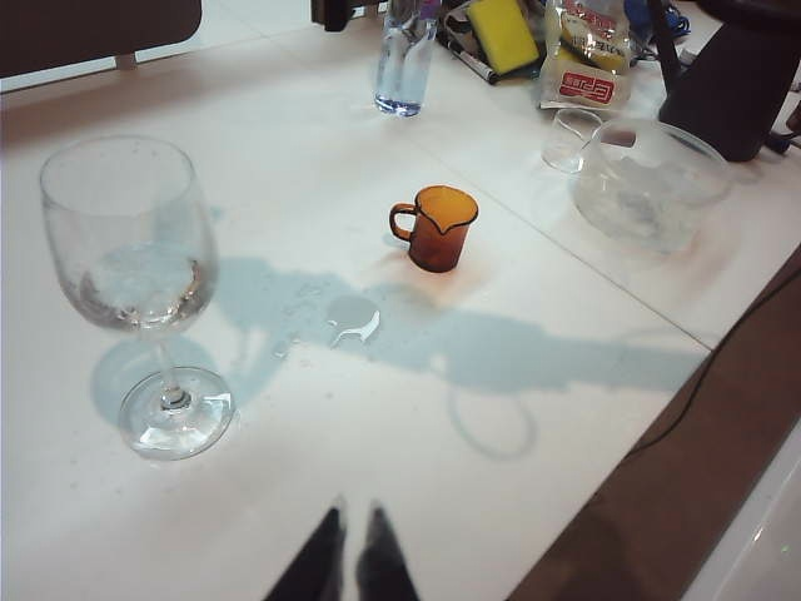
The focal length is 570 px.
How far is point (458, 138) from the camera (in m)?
0.70
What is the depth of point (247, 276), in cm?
49.2
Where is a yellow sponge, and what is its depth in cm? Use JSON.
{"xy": [496, 19], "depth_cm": 79.9}
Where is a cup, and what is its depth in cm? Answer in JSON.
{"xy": [443, 209], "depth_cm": 51.7}
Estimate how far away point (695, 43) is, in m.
1.07
